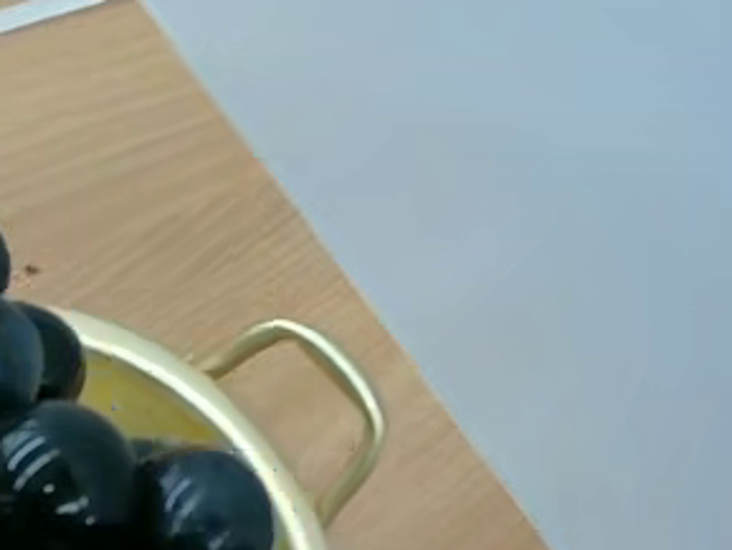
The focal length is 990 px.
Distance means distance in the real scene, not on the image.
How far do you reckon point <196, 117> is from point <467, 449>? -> 0.174 m
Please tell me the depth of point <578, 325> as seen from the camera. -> 0.333 m
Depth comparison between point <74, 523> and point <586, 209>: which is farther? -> point <586, 209>
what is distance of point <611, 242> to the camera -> 0.313 m
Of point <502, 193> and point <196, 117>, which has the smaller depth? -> point <502, 193>
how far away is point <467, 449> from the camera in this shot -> 0.386 m
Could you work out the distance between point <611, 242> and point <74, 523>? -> 0.236 m
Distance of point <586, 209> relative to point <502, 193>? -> 0.031 m
